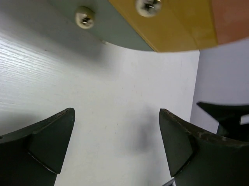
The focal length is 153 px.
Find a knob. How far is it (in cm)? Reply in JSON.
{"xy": [85, 17], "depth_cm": 16.2}
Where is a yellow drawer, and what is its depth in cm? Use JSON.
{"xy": [175, 27], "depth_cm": 15.3}
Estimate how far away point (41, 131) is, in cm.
9.0
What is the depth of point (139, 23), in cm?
15.8
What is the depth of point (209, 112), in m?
0.370
